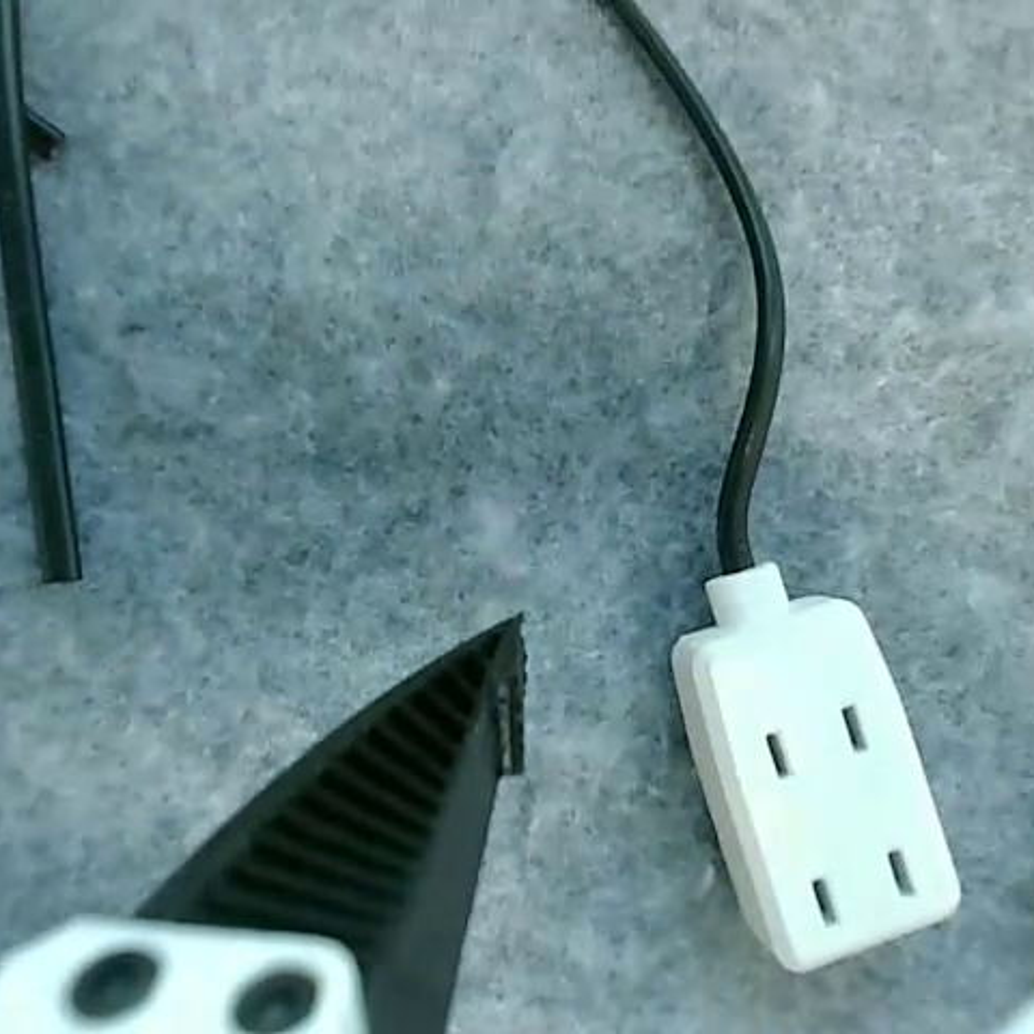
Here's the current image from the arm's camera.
sensor-to-white plug @ [804, 748] distance (centimetres)	19.1
the white plug @ [804, 748] aperture needed (centimetres)	4.2
true length of the white plug @ [804, 748] (centimetres)	7.4
